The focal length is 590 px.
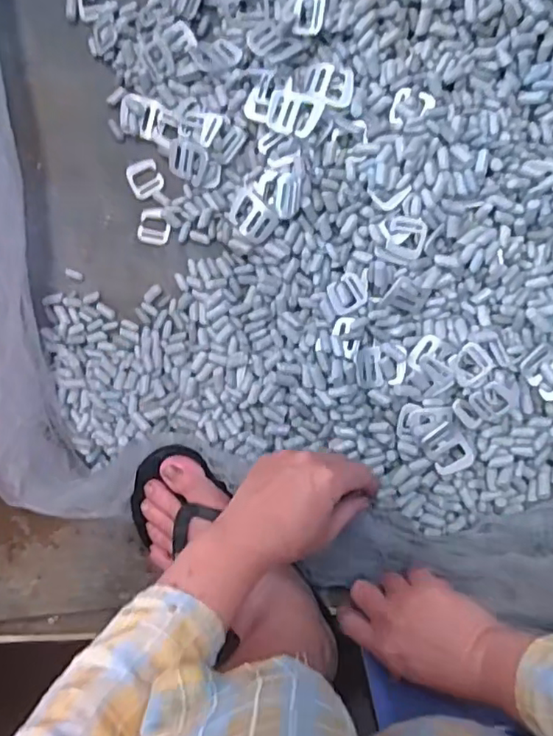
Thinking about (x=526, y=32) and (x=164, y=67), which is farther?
(x=164, y=67)

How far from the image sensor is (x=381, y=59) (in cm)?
46.5

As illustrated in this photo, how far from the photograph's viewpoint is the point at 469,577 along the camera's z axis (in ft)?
1.636

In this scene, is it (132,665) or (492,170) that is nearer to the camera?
(132,665)

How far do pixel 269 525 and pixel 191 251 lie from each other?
25.2 centimetres

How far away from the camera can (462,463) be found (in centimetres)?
49.4

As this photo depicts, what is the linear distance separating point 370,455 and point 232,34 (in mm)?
387

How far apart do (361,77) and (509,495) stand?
0.372 metres

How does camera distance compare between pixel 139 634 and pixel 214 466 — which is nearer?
pixel 139 634

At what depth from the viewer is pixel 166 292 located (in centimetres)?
52.6

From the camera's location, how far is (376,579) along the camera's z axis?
510mm

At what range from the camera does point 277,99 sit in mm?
467

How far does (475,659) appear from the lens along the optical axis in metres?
0.433

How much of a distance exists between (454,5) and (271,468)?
0.387 metres

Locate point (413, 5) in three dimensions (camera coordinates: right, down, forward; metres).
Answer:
(0.109, -0.291, 0.459)

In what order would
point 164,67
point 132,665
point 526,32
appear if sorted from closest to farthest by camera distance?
point 132,665
point 526,32
point 164,67

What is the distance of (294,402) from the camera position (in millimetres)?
501

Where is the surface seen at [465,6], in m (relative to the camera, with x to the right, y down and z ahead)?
(0.147, -0.283, 0.449)

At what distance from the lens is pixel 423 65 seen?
46.5 cm

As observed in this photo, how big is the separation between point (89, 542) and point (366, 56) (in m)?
0.490

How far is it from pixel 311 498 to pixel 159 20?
1.389ft

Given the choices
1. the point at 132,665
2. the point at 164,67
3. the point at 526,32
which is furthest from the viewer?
the point at 164,67

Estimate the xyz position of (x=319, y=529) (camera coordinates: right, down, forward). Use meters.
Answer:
(0.030, 0.114, 0.422)
